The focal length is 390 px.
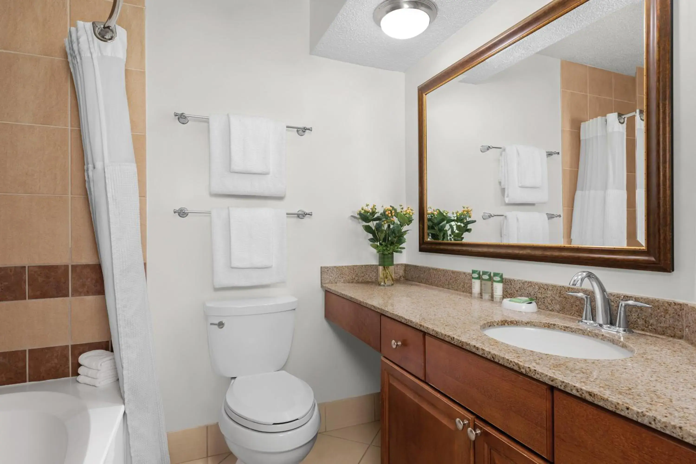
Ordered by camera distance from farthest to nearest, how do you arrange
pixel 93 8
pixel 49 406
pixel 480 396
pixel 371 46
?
pixel 371 46, pixel 93 8, pixel 49 406, pixel 480 396

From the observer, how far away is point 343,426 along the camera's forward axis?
225 centimetres

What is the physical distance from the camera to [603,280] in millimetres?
1293

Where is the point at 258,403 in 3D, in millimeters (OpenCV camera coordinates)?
(-353, 678, 1533)

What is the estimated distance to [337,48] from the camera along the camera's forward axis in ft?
7.00

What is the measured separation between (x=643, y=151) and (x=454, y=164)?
3.04ft

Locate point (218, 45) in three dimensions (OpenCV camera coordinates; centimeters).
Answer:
(-67, -97, 201)

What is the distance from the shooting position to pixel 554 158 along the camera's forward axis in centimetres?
147

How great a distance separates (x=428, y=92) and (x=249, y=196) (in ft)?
3.80

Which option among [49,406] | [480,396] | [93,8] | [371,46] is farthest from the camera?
[371,46]

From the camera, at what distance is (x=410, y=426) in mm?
1360

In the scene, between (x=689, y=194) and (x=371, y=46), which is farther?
(x=371, y=46)

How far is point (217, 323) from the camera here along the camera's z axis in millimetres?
1834

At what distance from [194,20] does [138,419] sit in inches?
73.2

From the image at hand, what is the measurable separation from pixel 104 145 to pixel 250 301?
0.93 m

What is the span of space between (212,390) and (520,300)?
5.05 feet

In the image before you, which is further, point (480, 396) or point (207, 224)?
point (207, 224)

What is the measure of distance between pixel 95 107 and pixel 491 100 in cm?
170

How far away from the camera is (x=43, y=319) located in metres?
1.68

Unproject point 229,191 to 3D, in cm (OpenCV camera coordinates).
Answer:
(-60, -20, 196)

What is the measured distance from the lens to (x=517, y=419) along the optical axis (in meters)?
0.91

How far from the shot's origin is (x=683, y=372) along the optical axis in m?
0.83

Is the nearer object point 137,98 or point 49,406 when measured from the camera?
point 49,406
